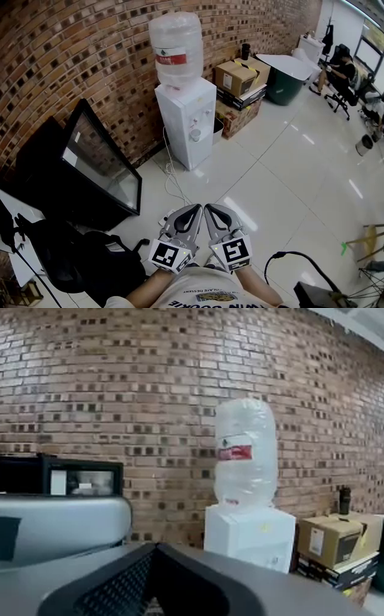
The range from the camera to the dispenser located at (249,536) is 0.653 m.
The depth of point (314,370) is 1.298 m.
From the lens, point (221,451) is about 0.783 m away.
